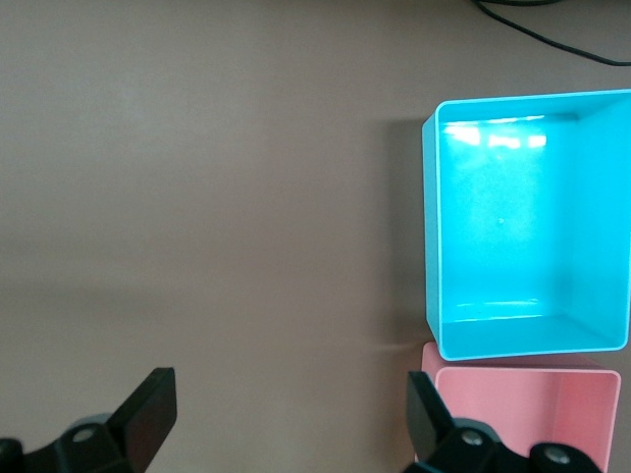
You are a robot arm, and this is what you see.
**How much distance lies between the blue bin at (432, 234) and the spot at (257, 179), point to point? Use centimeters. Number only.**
25.4

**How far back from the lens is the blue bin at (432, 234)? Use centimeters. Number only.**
51.7

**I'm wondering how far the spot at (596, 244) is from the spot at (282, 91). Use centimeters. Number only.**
47.8

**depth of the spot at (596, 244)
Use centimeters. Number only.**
52.7

